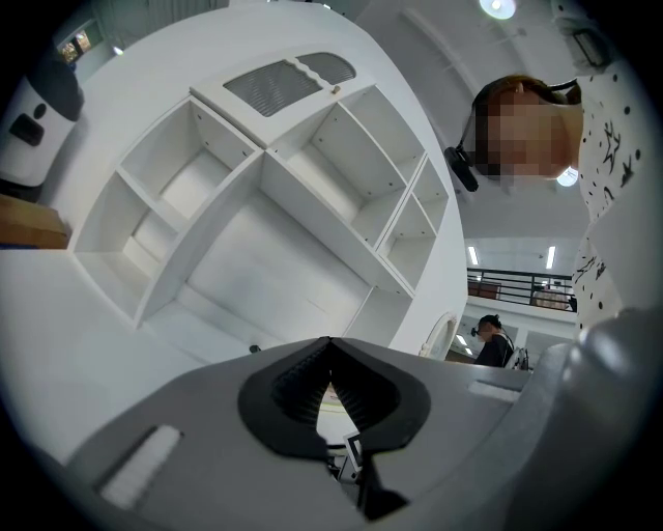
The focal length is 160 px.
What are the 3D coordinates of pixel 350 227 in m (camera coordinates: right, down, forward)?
(0.051, -0.094, 0.409)

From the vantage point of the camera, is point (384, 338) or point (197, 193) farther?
point (384, 338)

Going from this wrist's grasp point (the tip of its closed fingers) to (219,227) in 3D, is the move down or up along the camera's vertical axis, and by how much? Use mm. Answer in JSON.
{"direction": "up", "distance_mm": 161}

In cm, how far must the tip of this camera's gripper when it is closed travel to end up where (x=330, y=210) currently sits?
32.7

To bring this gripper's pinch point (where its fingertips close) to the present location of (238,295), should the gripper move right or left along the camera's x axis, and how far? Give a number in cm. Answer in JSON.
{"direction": "left", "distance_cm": 33.9}

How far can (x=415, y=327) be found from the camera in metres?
1.035

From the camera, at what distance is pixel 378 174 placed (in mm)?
554

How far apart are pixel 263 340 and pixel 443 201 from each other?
3.594 feet

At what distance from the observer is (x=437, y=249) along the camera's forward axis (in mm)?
1117

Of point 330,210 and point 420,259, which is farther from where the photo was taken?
point 420,259

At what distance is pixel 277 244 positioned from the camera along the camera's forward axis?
56.5 cm

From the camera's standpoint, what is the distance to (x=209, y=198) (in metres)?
0.253

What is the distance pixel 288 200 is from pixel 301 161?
0.807 ft

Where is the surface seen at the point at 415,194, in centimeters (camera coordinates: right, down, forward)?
(50.8, -41.1, 82.9)

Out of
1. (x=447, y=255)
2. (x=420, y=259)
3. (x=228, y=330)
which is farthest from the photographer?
(x=447, y=255)

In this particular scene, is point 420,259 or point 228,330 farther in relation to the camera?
point 420,259

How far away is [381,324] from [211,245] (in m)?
0.711

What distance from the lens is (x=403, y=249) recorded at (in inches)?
29.86

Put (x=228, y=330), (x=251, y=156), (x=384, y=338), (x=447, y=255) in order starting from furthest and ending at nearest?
(x=447, y=255) → (x=384, y=338) → (x=228, y=330) → (x=251, y=156)

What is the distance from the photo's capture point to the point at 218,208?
1.016 ft

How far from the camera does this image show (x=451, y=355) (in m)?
5.095

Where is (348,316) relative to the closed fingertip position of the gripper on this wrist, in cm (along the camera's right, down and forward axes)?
(7.5, 21.1, 62.5)

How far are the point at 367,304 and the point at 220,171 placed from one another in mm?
829

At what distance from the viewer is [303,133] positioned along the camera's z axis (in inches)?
16.04

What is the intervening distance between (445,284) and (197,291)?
5.700 ft

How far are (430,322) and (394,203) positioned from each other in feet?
3.754

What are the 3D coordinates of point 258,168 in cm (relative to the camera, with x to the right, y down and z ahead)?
(-19.1, -24.8, 35.2)
